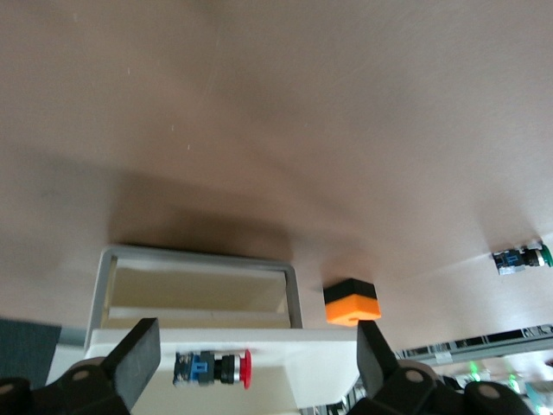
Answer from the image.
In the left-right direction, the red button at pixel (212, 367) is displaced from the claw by 2.5 inches to the left.
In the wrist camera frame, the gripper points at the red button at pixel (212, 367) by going down.
